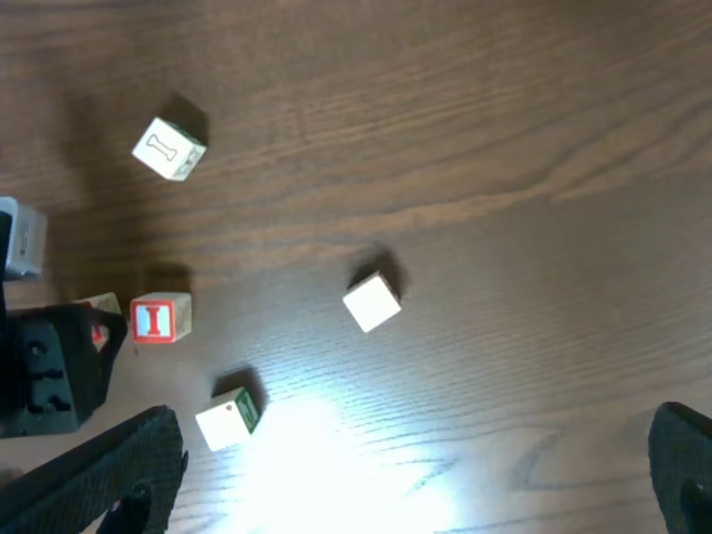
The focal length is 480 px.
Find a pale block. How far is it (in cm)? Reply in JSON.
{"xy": [371, 301], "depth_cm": 33.7}
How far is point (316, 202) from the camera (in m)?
0.36
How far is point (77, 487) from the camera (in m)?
0.07
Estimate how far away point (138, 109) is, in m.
0.35
